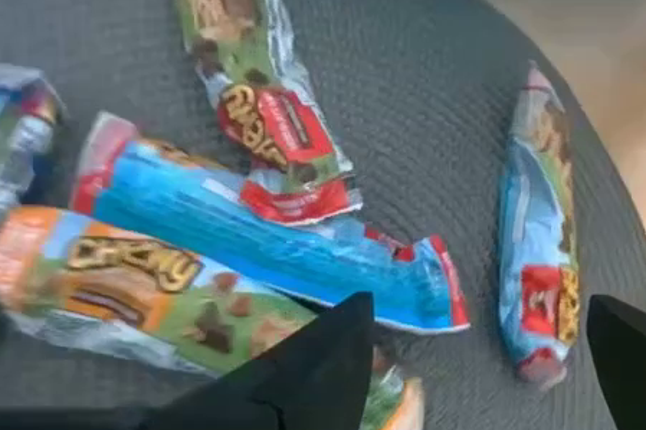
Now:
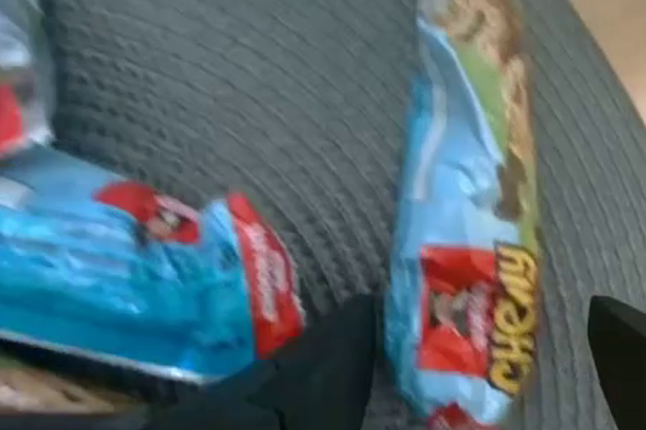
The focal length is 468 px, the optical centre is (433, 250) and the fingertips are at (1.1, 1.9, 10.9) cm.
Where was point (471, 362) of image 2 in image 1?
[548, 328]
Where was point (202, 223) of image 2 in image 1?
[417, 251]
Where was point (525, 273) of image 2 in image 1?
[574, 281]
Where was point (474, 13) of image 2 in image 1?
[547, 136]
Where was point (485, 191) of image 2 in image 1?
[555, 237]
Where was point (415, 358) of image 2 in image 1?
[521, 327]
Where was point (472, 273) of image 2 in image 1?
[548, 281]
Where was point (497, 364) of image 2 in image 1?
[562, 330]
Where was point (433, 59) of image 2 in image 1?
[522, 160]
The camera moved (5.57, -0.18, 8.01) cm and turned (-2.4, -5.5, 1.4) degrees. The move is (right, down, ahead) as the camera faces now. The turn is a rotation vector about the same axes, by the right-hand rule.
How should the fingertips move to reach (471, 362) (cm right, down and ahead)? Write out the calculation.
Same point in image 1: (548, 328)
Lens distortion: small
With the camera's turn undone = (548, 328) rotated by (2.4, 5.5, -1.4) degrees = (598, 306)
Disparity in x = 598 - 471 = 127 px
Pixels from centre = 598 - 433 = 165 px
Depth = (focal length * move right - pixels from centre * move ahead) / disparity = (468 * 5.57 - 165 * 8.01) / 127 = (2606.76 - 1321.65) / 127 = 1285.11 / 127 = 10.1 cm
Right of the camera = (x - centre x) * depth / focal length = (471 - 433) * 10.1 / 468 = 0.8 cm
Down from the camera = (y - centre y) * depth / focal length = (362 - 250) * 10.1 / 468 = 2.4 cm
From the fingertips = (right, down, depth) - fingertips = (0.8, 2.4, 10.1) - (1.1, 1.9, 10.9) = (-0.3, 0.5, -0.8) cm
Is that point where the fingertips would close? yes
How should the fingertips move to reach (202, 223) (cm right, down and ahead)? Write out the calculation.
Same point in image 1: (417, 251)
Lens distortion: small
With the camera's turn undone = (417, 251) rotated by (2.4, 5.5, -1.4) degrees = (462, 231)
Disparity in x = 462 - 202 = 260 px
Pixels from centre = 462 - 433 = 29 px
Depth = (focal length * move right - pixels from centre * move ahead) / disparity = (468 * 5.57 - 29 * 8.01) / 260 = (2606.76 - 232.29) / 260 = 2374.47 / 260 = 9.1 cm
Right of the camera = (x - centre x) * depth / focal length = (202 - 433) * 9.1 / 468 = -4.5 cm
Down from the camera = (y - centre y) * depth / focal length = (223 - 250) * 9.1 / 468 = -0.5 cm
From the fingertips = (right, down, depth) - fingertips = (-4.5, -0.5, 9.1) - (1.1, 1.9, 10.9) = (-5.6, -2.4, -1.8) cm
Is that point where the fingertips would close? no
